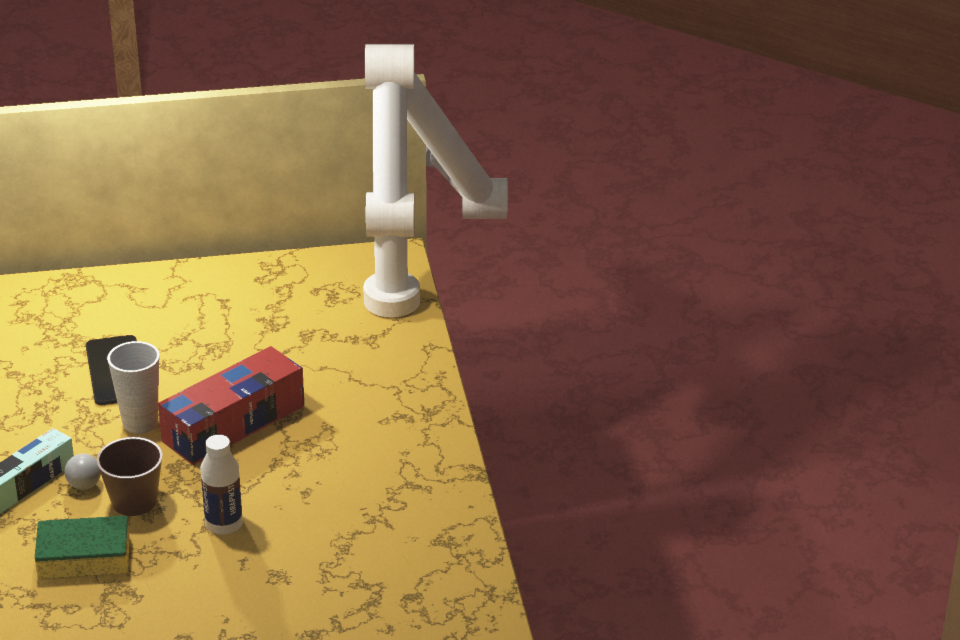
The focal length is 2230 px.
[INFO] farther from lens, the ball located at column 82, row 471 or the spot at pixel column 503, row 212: the spot at pixel column 503, row 212
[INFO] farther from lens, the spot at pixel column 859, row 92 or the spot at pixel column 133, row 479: the spot at pixel column 859, row 92
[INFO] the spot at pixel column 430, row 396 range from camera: 316 cm
